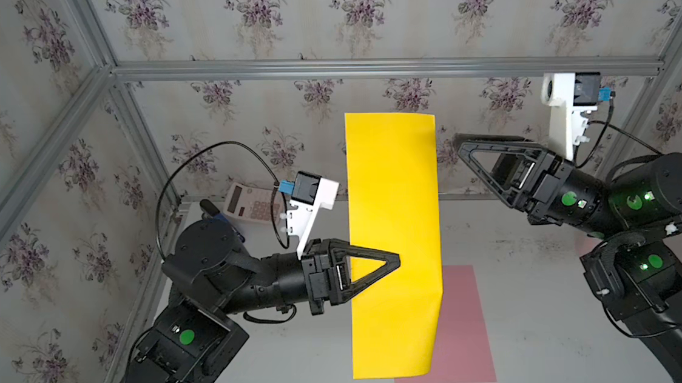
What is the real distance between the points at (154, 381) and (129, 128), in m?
0.816
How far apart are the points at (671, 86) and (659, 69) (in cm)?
4.6
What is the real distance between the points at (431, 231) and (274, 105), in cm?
70.2
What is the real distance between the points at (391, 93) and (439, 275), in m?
0.669
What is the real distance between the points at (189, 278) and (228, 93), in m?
0.759
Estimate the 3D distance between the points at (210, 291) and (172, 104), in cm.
78.3
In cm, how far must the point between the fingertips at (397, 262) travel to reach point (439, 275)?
5.3
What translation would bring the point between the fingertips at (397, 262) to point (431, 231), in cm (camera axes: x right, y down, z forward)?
4.0, -3.4, 1.1
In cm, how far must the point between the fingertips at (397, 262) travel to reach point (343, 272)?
6.1
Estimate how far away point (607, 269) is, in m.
0.452
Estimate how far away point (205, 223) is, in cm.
42.4
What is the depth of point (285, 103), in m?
1.058
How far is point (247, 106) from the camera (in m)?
1.065
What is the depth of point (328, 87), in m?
1.034
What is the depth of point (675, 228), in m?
0.393
